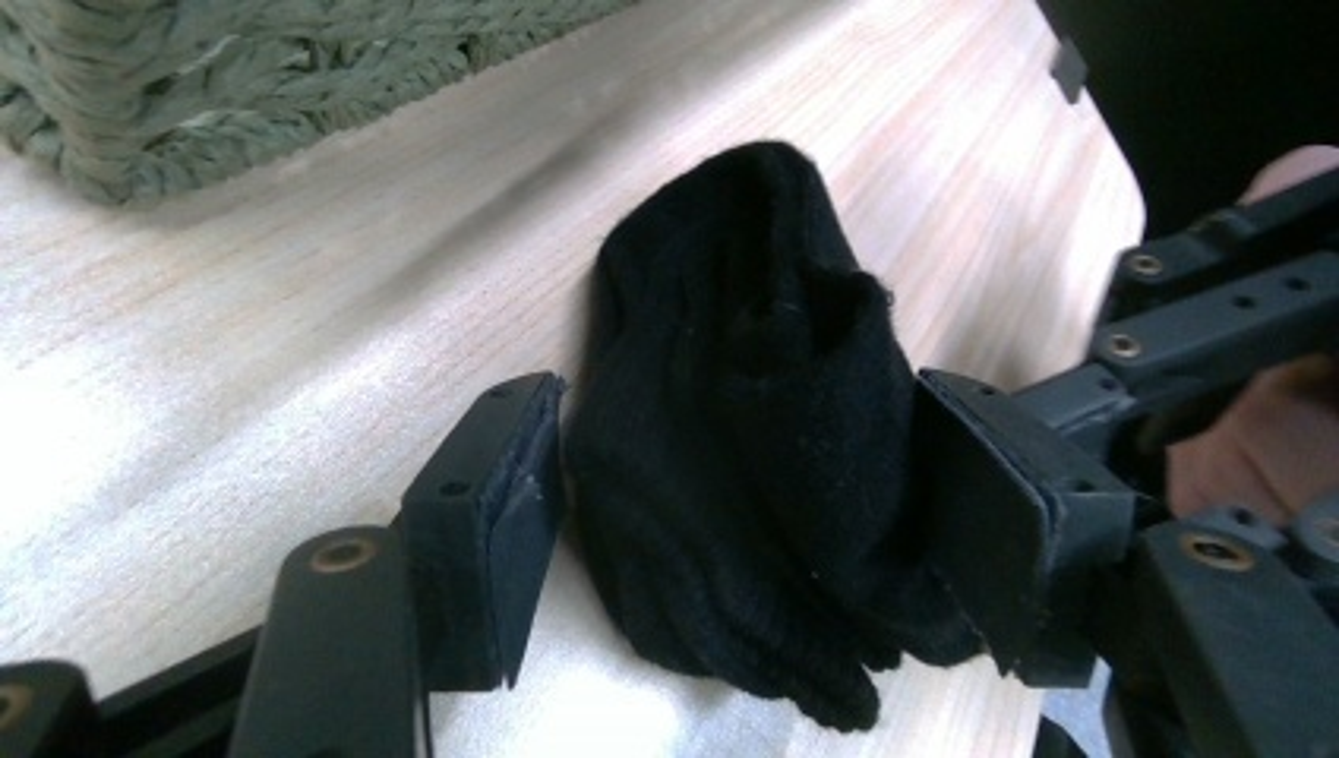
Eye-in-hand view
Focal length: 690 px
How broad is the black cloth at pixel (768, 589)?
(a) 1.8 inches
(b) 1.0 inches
a

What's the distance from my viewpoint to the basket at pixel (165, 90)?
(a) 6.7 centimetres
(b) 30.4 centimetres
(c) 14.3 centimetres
a

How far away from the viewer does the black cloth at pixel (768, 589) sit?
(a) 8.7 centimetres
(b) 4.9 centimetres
a

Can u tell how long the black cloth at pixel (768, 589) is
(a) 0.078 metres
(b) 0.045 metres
a

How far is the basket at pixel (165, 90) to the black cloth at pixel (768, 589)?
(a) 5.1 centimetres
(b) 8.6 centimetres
b

